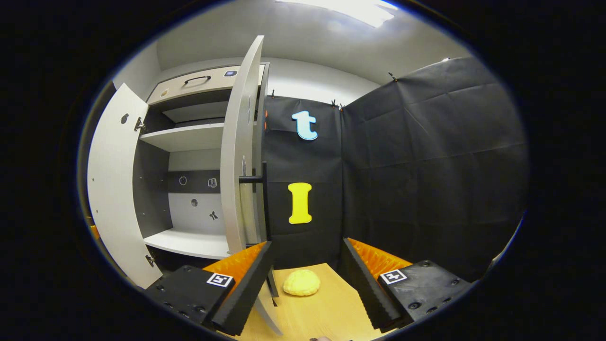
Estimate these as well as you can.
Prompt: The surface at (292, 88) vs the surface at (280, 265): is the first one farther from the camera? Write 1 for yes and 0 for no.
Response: 1

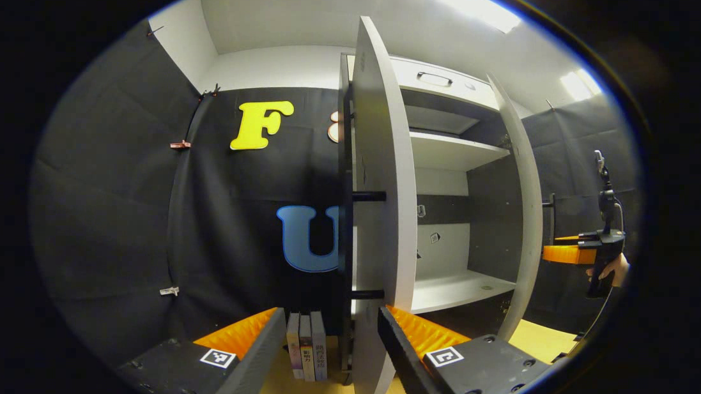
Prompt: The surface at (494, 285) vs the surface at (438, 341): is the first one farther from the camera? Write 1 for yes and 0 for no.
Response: 1

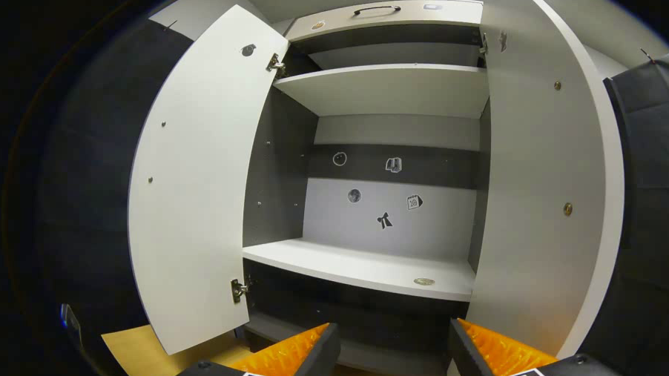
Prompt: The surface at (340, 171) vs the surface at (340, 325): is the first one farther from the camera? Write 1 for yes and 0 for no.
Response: 1

